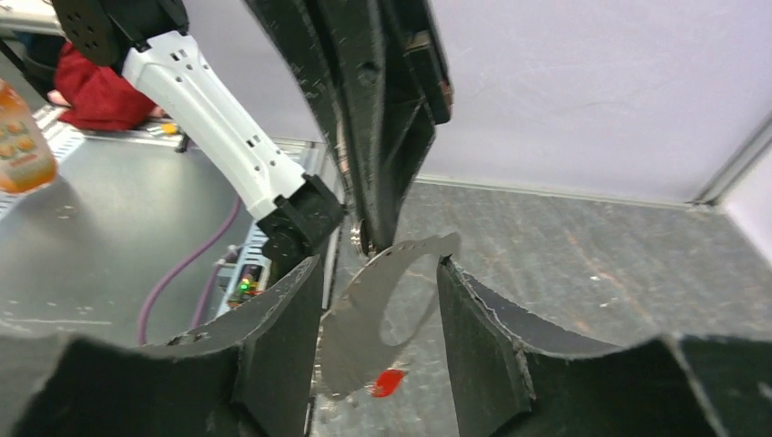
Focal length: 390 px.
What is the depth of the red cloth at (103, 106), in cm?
72.7
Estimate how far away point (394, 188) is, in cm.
19.3
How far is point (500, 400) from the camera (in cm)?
7.1
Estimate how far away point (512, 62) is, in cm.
62.7
